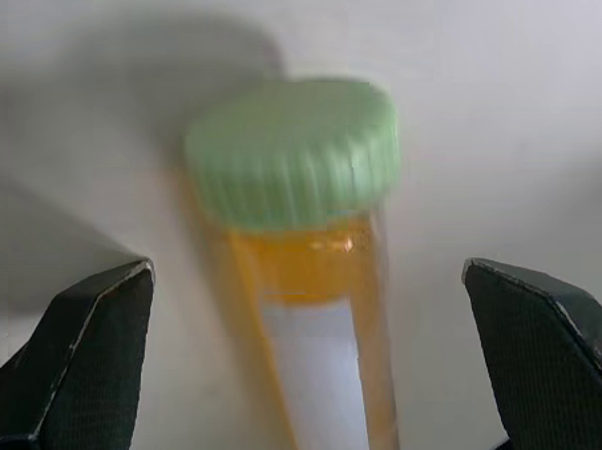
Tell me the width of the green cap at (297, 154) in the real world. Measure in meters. 0.033 m
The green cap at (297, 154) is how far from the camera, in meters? 0.073 m
